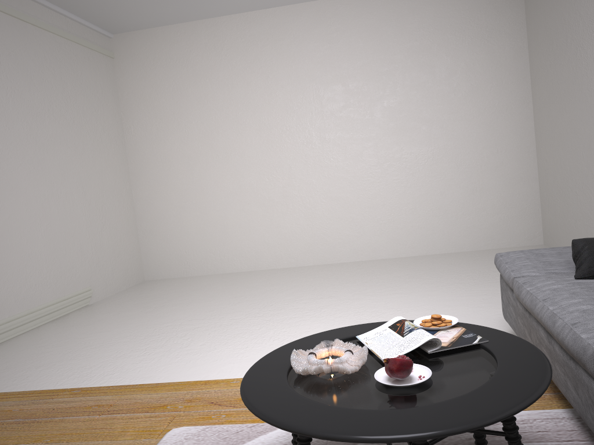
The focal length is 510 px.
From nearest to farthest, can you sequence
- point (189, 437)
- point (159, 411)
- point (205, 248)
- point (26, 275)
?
point (189, 437), point (159, 411), point (26, 275), point (205, 248)

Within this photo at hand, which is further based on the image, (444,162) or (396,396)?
(444,162)

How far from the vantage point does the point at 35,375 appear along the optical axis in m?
3.37

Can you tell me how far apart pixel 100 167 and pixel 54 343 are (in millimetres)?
2558

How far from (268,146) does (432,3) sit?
8.46ft

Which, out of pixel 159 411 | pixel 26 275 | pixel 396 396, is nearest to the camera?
pixel 396 396

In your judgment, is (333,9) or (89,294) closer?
(89,294)

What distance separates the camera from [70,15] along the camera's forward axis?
5700mm

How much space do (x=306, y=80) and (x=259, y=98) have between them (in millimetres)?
630

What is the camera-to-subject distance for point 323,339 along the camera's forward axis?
1.94 m

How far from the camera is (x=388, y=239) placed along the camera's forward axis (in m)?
6.35

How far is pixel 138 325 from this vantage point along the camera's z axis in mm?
4384

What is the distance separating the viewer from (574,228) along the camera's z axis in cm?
501

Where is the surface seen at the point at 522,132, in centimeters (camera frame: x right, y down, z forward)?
(240, -106, 602)

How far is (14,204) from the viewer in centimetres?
462

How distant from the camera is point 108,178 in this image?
6.21 meters

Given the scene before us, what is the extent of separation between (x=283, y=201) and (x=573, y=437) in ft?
16.2

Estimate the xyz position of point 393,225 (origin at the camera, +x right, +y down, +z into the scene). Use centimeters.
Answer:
(93, 3, 633)

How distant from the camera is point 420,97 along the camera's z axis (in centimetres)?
614

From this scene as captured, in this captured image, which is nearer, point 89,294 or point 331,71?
point 89,294

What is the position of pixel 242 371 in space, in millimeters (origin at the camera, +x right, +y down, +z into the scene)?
(-436, 865, 2999)

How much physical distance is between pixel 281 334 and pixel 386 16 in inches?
166

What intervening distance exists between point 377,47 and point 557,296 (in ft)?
15.3
